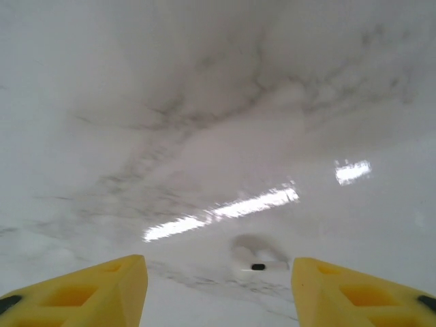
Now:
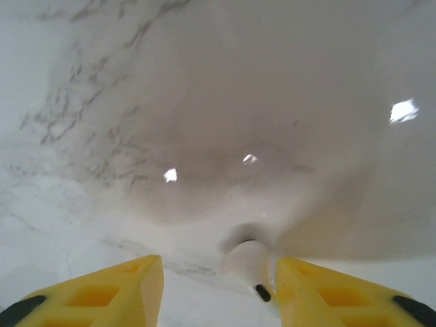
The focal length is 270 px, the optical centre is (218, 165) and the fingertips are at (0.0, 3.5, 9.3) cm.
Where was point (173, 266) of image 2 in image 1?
[184, 280]
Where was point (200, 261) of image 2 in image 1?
[205, 273]
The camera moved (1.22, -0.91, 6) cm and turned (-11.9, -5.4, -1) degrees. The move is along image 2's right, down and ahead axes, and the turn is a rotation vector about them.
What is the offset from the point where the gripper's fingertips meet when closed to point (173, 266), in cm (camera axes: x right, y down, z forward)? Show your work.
Same point in image 1: (184, 280)
Lens distortion: small
Without the rotation = (184, 280) rotated by (11.9, 5.4, 1) degrees = (210, 217)
Disparity in y = 217 - 266 = -49 px
Pixels from centre = 217 - 165 = 52 px
Depth = (focal length * move down - pixels from centre * move ahead) / disparity = (270 * (-0.91) - 52 * 6) / (-49) = (-245.7 - 312) / (-49) = -557.7 / (-49) = 11.4 cm
Right of the camera = (x - centre x) * depth / focal length = (173 - 218) * 11.4 / 270 = -1.9 cm
Down from the camera = (y - centre y) * depth / focal length = (266 - 165) * 11.4 / 270 = 4.3 cm
From the fingertips = (right, down, depth) - fingertips = (-1.9, 4.3, 11.4) - (0.0, 3.5, 9.3) = (-1.9, 0.8, 2.1) cm
Would closing now pinch that exact spot? no
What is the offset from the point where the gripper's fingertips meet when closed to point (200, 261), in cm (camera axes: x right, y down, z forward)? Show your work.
Same point in image 1: (205, 273)
Lens distortion: small
Without the rotation = (205, 273) rotated by (11.9, 5.4, 1) degrees = (229, 212)
Disparity in y = 212 - 261 = -49 px
Pixels from centre = 212 - 165 = 47 px
Depth = (focal length * move down - pixels from centre * move ahead) / disparity = (270 * (-0.91) - 47 * 6) / (-49) = (-245.7 - 282) / (-49) = -527.7 / (-49) = 10.8 cm
Right of the camera = (x - centre x) * depth / focal length = (200 - 218) * 10.8 / 270 = -0.7 cm
Down from the camera = (y - centre y) * depth / focal length = (261 - 165) * 10.8 / 270 = 3.8 cm
From the fingertips = (right, down, depth) - fingertips = (-0.7, 3.8, 10.8) - (0.0, 3.5, 9.3) = (-0.7, 0.3, 1.5) cm
Would closing now pinch that exact spot? maybe
